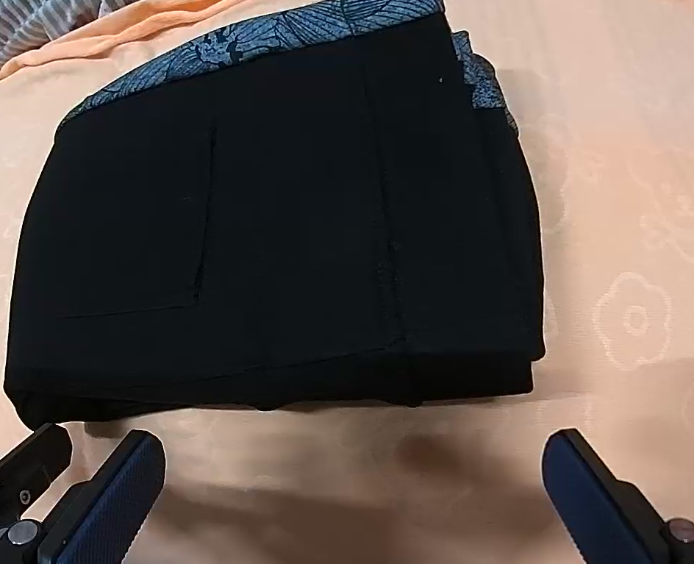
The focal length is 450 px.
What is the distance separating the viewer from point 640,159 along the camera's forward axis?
0.730 ft

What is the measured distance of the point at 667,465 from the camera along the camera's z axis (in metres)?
0.18

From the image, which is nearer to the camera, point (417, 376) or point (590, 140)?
point (417, 376)

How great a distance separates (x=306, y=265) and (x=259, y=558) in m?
0.18

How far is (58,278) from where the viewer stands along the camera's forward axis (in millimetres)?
222

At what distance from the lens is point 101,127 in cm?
24.5

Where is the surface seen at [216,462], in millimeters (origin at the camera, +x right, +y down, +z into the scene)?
(-76, 104, 240)

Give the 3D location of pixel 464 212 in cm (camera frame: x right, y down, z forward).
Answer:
(4.7, -2.8, 17.5)

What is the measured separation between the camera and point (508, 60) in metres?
0.26

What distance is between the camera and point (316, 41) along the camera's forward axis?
21.0 centimetres

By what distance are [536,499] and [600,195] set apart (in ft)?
0.55

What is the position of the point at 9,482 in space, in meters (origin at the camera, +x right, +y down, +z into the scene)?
(-0.145, 0.083, 0.138)

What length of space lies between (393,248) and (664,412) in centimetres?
16.9

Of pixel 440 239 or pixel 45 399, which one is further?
pixel 45 399

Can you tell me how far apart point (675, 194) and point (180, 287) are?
0.28 metres

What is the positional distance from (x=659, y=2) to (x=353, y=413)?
38.7cm

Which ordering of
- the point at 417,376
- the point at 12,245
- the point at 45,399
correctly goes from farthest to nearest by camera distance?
the point at 12,245, the point at 45,399, the point at 417,376

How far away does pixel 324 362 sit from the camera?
0.569ft

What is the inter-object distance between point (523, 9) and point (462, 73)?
147 mm

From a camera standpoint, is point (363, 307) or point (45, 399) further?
point (45, 399)

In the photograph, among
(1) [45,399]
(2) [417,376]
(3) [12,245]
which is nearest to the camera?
(2) [417,376]

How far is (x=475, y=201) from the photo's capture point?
17.6cm

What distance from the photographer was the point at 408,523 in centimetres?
21.0
